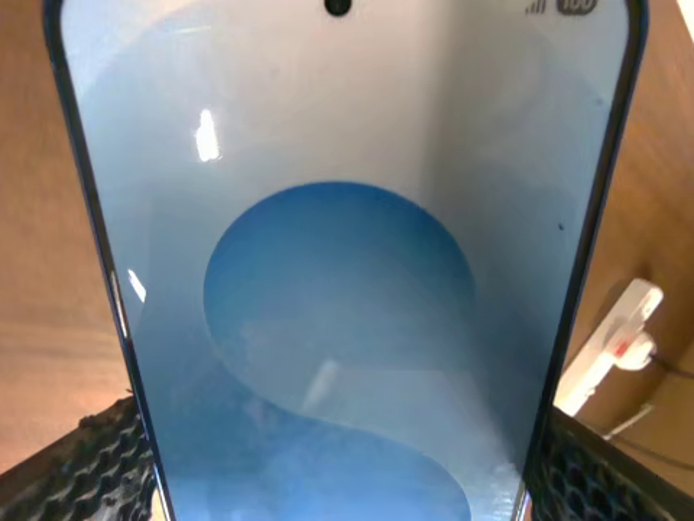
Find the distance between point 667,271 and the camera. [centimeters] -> Roughly 64.1 centimeters from the viewpoint.
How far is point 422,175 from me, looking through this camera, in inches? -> 2.6 inches.
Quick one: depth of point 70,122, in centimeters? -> I'd say 6.6 centimeters.
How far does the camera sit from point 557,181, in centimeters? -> Roughly 6.6 centimeters.
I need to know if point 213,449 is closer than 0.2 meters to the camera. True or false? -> true
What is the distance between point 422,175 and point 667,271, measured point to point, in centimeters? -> Roughly 72.0 centimeters.
